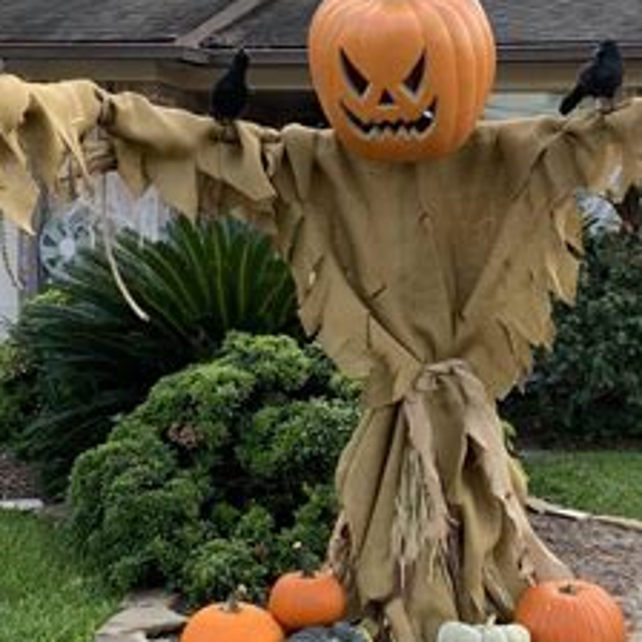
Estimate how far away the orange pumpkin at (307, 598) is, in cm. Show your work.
Opposite edges: (266, 603), (347, 603)
True span ≈ 22.5 cm
Span in the image = 347 − 266 = 81 px
Focal length ≈ 1310 px
Distance from the camera = focal length × true span ÷ span in the image = 1310 × 22.5 ÷ 81 = 363.9 cm
